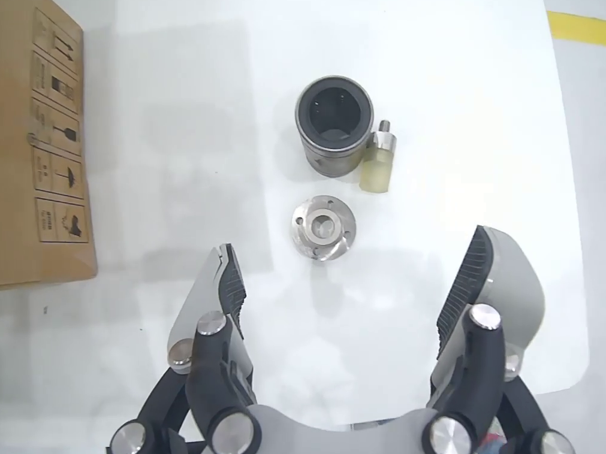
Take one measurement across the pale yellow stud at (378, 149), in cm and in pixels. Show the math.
Real size ≈ 6.6 cm
Edge pixels: (371, 192), (384, 119)
Size in pixels = √((384 − 371)² + (192 − 119)²) = 74 px
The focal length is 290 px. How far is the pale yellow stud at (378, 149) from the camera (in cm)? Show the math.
Distance from the camera = focal length × real size ÷ size in pixels = 290 × 6.6 ÷ 74 = 25.9 cm
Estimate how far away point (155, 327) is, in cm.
24.9
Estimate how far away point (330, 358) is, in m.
0.255
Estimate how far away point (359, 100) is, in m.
0.191
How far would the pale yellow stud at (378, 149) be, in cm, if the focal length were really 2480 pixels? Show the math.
Distance from the camera = focal length × real size ÷ size in pixels = 2480 × 6.6 ÷ 74 = 221.2 cm
